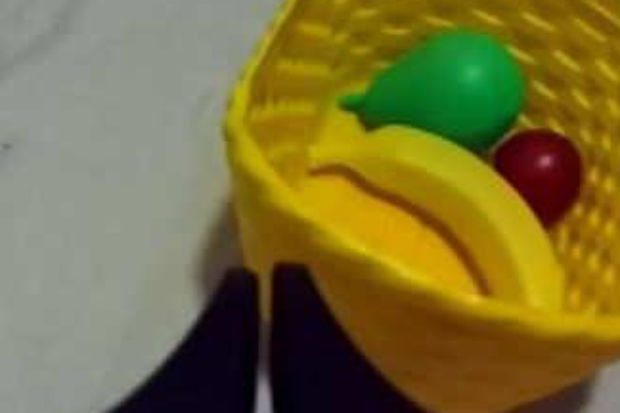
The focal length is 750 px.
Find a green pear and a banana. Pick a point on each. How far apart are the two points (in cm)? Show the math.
Green pear: at (450, 88), depth ≈ 35.0 cm
Banana: at (410, 161), depth ≈ 33.8 cm
Offset in the image plane ≈ 4.0 cm
Depth offset = 35.0 - 33.8 = 1.2 cm
Total distance = √(offset in the image plane² + depth offset²) = √(4.0² + 1.2²) = 4.2 cm
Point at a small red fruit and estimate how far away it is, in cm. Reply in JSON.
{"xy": [534, 159], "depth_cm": 33.9}
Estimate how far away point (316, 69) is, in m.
0.346
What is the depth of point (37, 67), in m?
0.377
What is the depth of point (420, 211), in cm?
33.8
